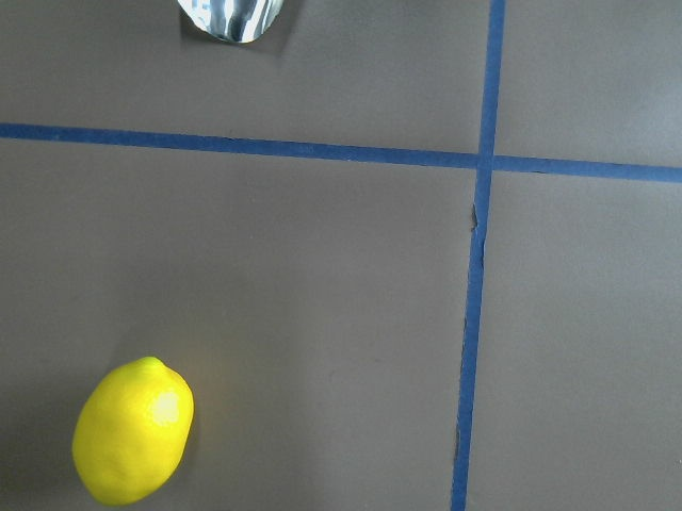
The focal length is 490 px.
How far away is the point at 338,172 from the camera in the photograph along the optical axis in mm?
333

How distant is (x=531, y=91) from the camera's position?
0.33 m

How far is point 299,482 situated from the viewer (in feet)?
1.11

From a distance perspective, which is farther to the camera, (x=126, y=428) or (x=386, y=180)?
(x=386, y=180)

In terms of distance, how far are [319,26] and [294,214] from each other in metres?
0.13

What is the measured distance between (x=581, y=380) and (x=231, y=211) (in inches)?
10.45

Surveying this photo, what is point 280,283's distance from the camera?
33.5 cm

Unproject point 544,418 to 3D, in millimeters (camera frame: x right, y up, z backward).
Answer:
(138, -114, -338)

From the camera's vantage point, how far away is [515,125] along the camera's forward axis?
33.3 centimetres

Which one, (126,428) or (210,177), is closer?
(126,428)

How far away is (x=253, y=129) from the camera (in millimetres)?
332

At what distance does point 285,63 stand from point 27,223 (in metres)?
0.21

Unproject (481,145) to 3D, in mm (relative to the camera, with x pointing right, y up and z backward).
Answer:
(94, 73, -333)

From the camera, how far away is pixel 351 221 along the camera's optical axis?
33.4cm

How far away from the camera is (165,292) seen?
1.101 ft

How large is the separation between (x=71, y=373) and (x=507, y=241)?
31.1cm

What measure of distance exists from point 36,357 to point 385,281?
244 mm

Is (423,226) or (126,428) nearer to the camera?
(126,428)

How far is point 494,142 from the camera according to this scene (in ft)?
1.09

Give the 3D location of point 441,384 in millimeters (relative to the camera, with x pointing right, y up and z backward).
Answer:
(68, -90, -337)

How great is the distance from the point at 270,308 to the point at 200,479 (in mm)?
128
